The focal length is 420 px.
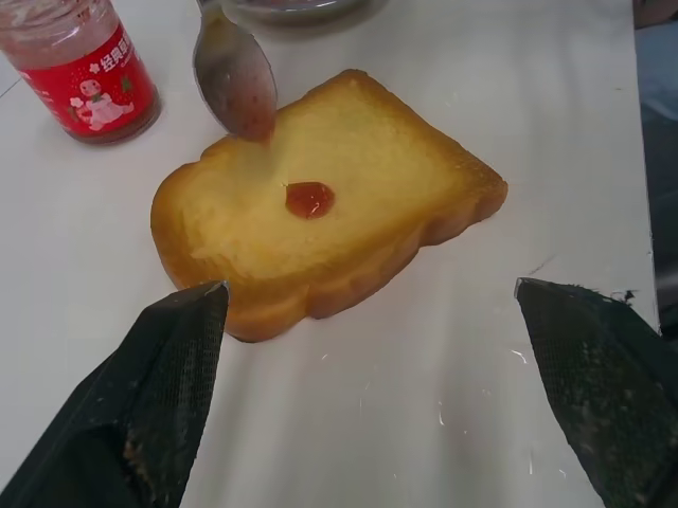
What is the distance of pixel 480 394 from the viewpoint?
0.148 m

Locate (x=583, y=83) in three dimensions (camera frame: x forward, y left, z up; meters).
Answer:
(0.233, -0.139, 0.099)

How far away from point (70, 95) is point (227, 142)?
87 mm

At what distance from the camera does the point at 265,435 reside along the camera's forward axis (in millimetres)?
147

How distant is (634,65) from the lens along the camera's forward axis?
0.237 metres

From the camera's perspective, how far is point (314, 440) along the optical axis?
145 millimetres

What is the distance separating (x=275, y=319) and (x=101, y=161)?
156 mm

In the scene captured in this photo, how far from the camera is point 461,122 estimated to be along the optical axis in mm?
224

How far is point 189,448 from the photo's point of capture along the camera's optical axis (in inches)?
2.96

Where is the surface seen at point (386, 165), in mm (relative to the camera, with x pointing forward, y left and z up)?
(182, -21, 40)

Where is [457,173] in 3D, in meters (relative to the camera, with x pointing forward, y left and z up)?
(0.175, -0.050, 0.035)

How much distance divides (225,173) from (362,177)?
2.50 inches

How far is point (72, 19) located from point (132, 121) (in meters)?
0.056

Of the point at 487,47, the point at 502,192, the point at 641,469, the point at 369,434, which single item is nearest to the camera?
the point at 641,469

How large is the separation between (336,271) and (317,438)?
0.196ft

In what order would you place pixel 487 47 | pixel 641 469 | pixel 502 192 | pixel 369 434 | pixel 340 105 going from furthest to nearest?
pixel 487 47 → pixel 340 105 → pixel 502 192 → pixel 369 434 → pixel 641 469

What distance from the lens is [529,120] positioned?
22.0 cm

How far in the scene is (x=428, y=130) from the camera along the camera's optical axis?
19.1cm

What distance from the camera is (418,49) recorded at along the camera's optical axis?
0.859 feet

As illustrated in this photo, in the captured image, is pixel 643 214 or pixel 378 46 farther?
pixel 378 46

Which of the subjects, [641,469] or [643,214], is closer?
[641,469]

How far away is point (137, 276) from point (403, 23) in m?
0.234
